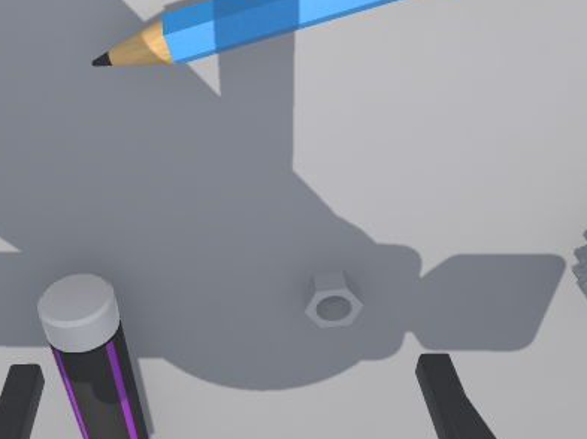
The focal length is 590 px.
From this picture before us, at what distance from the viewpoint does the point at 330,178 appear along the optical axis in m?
0.133

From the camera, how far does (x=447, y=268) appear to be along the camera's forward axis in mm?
152

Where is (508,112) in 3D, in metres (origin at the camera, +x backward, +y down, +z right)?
(-0.127, -0.022, 0.044)

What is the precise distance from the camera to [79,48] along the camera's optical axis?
11.1 cm

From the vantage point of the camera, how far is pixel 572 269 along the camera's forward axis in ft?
0.506

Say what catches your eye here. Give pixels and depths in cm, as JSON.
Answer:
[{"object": "marker", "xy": [99, 381], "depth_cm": 14.4}]

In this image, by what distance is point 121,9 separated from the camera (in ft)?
0.352

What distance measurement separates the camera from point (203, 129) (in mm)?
124

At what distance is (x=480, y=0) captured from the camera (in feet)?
0.369

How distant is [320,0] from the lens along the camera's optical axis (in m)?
0.101

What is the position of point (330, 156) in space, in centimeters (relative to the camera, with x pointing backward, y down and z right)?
(-13.0, -1.4, 0.8)
